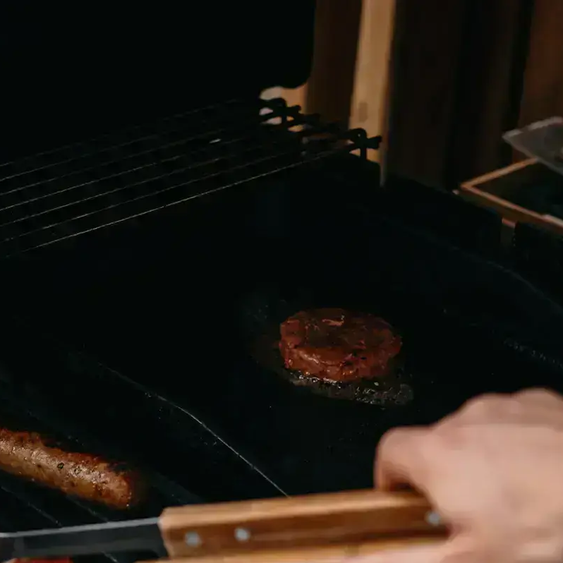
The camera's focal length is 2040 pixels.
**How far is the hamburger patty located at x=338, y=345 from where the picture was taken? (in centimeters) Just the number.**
149.7

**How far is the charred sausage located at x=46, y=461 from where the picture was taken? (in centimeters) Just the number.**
131.1

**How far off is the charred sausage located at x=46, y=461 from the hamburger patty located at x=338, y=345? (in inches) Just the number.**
11.4

